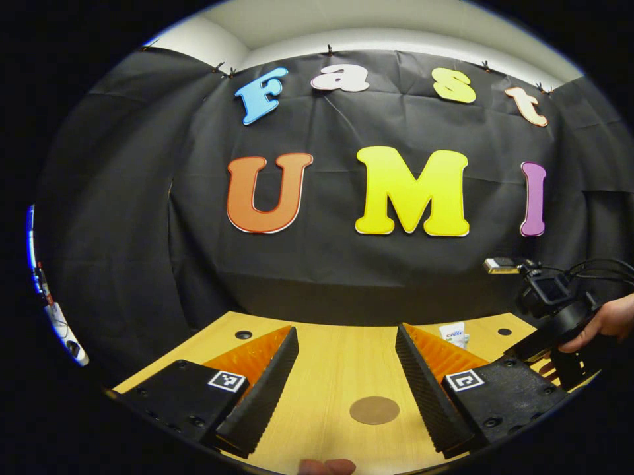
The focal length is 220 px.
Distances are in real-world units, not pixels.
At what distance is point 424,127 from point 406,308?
638 millimetres

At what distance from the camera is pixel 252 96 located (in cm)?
63.6

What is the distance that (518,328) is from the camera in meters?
0.380

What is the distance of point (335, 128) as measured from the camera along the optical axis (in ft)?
1.885

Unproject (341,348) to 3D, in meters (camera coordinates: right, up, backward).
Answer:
(0.052, -0.319, -0.467)

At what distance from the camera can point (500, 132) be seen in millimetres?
443

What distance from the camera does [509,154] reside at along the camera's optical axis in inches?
17.45

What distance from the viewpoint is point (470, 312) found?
1.693 ft

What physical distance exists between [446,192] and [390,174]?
17.0 centimetres

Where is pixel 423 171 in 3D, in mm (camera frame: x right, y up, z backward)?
(290, 214, -510)

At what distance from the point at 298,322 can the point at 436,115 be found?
0.883m

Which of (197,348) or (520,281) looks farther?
(520,281)

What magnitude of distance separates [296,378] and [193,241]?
56.2 centimetres

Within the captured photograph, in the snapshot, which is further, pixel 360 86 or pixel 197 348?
pixel 360 86

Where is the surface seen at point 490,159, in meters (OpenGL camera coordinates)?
(0.537, 0.296, -0.462)

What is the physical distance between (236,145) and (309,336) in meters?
0.728

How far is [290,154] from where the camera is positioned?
601mm

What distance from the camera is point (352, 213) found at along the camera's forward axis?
0.564 m

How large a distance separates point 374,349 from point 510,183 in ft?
2.368

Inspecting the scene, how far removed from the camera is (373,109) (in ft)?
1.785
